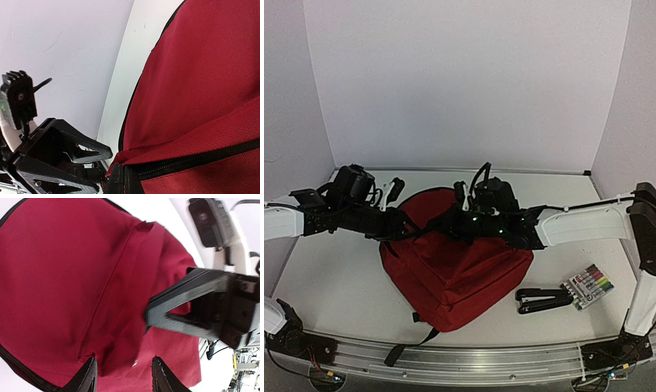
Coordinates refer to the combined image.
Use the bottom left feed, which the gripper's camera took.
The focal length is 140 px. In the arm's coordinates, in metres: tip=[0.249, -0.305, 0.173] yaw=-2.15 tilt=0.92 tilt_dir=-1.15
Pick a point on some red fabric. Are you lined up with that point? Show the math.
Red fabric: at (61, 279)
Where the gripper would land, going straight down: (121, 360)
Offset right in the image ≈ -0.043 m
Offset up in the image ≈ 0.082 m
Image right, in the arm's axes = (cos(yaw), sin(yaw)) = (cos(-2.15), sin(-2.15)) = (-0.547, -0.837)
Image up, in the arm's axes = (-sin(yaw), cos(yaw)) = (0.837, -0.547)
Move = offset right × image right + offset up × image up = -0.043 × (-0.547, -0.837) + 0.082 × (0.837, -0.547) = (0.092, -0.009) m
Target = tip + move = (0.249, -0.305) + (0.092, -0.009) = (0.341, -0.314) m
Length of the move = √(0.092² + (-0.009)²) = 0.092 m
Lined up (within 0.02 m)? 0.092 ≥ 0.02, so no
